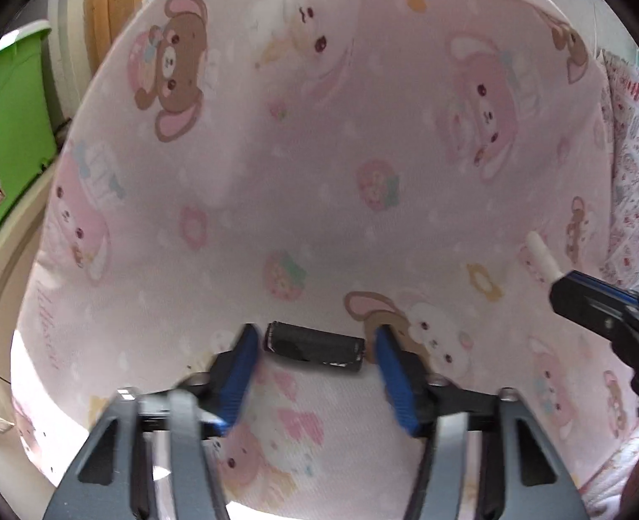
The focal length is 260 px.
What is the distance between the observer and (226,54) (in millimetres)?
93

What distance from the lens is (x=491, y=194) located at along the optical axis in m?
0.141

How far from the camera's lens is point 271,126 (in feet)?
0.374

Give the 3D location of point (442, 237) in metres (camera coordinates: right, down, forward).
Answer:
(0.083, -0.016, 0.161)

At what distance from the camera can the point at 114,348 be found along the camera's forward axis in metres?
0.111

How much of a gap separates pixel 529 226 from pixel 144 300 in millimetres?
292

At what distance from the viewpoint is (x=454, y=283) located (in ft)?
0.533

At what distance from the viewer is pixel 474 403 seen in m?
0.064

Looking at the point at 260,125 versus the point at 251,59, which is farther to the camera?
the point at 260,125

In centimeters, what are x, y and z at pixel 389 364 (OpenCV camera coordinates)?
(2.9, 4.3, 9.8)

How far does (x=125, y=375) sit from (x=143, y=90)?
16.3 centimetres

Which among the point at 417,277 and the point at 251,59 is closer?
the point at 251,59

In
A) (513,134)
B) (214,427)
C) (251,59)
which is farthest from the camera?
(513,134)

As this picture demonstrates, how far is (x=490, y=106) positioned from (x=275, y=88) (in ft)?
0.371

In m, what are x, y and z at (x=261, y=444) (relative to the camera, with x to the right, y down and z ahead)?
(-0.027, 0.086, 0.096)

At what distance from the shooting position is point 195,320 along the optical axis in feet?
0.431

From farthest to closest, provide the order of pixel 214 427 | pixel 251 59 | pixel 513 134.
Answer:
1. pixel 513 134
2. pixel 251 59
3. pixel 214 427

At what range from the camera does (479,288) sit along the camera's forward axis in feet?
0.530

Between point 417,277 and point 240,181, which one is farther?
point 417,277

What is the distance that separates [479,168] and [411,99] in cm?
6.1

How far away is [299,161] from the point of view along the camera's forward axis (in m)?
0.133

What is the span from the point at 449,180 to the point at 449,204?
17mm

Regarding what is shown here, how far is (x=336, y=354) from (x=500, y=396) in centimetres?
7.7
